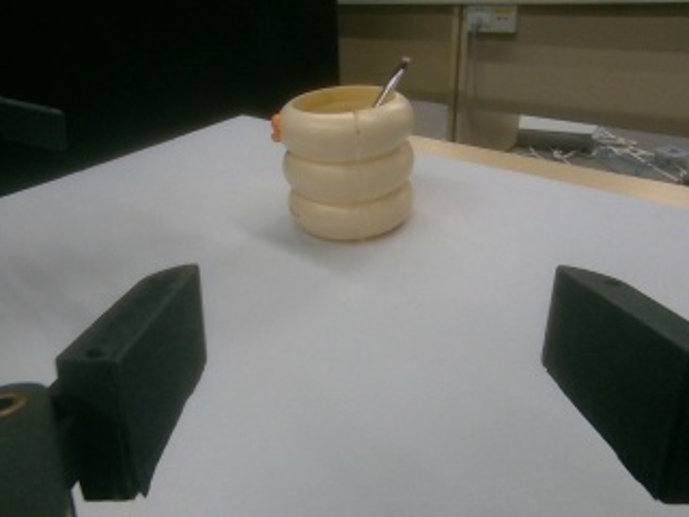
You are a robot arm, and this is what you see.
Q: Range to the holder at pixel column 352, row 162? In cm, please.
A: around 33.0 cm
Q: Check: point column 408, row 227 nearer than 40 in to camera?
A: yep
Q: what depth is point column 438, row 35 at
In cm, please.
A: around 152.9 cm
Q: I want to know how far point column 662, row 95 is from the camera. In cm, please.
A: around 140.4 cm
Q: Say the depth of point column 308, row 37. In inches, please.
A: around 37.2 in
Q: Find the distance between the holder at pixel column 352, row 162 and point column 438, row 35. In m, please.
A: around 1.401 m
